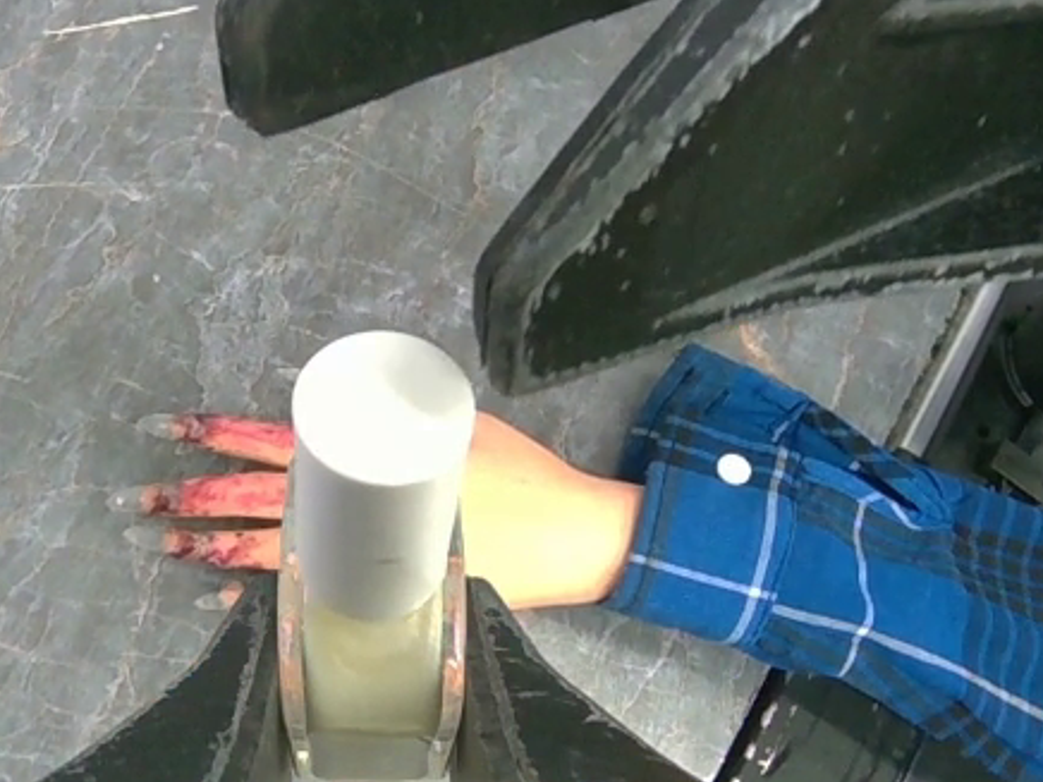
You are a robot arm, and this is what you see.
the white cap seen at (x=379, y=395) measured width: 15 mm.
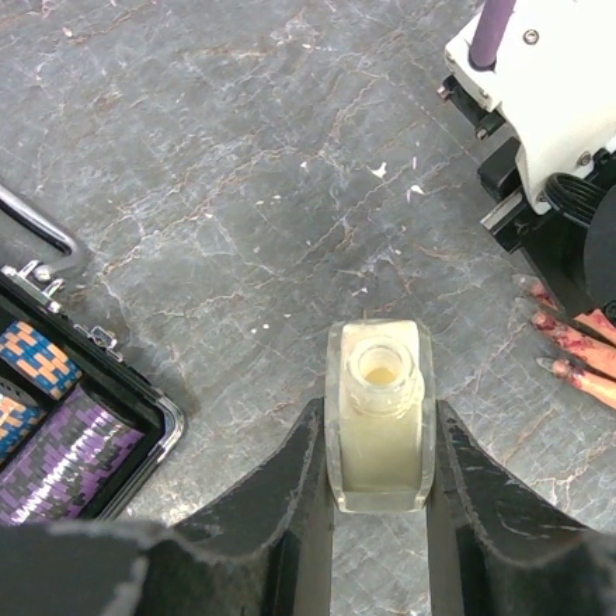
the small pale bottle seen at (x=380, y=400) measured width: 22 mm.
